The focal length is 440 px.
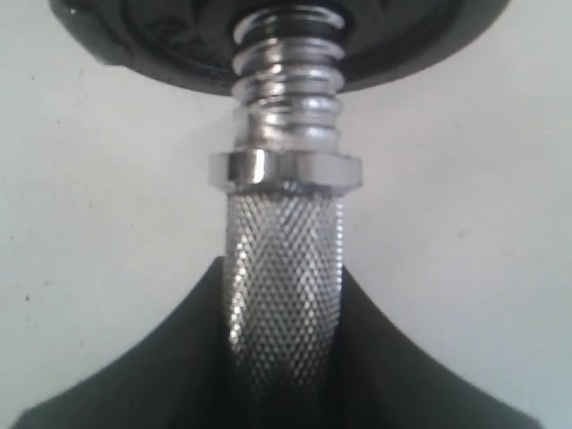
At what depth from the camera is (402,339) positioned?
83 mm

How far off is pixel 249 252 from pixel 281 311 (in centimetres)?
1.2

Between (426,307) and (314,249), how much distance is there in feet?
0.403

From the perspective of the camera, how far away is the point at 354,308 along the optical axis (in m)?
0.092

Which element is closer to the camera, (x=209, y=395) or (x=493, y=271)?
(x=209, y=395)

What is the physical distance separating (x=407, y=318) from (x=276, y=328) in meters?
0.119

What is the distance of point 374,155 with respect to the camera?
0.196 meters

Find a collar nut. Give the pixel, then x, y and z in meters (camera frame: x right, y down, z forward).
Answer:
(283, 170), at (0.000, -0.004, 0.075)

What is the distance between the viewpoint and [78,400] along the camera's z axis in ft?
0.192

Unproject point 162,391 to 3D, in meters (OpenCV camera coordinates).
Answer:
(-0.017, 0.027, 0.062)

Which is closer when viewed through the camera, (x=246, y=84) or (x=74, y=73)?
(x=246, y=84)

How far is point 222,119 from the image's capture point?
19.0 cm

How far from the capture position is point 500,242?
0.636ft

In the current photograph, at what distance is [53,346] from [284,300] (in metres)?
0.123

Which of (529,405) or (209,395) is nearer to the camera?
(209,395)

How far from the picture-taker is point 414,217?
0.192m

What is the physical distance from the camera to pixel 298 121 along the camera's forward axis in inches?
3.05

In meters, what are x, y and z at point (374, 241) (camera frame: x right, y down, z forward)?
(0.038, 0.020, 0.187)
